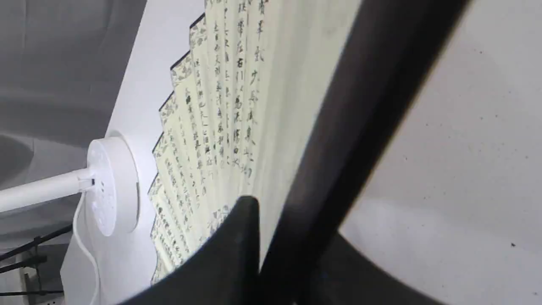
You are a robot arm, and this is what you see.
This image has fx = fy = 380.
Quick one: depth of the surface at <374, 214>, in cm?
22.7 centimeters
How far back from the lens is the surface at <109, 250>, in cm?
67.4 centimeters
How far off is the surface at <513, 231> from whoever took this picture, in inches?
6.8 inches
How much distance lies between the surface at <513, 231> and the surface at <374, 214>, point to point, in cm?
7.3 centimeters
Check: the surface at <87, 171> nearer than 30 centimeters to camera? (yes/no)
no
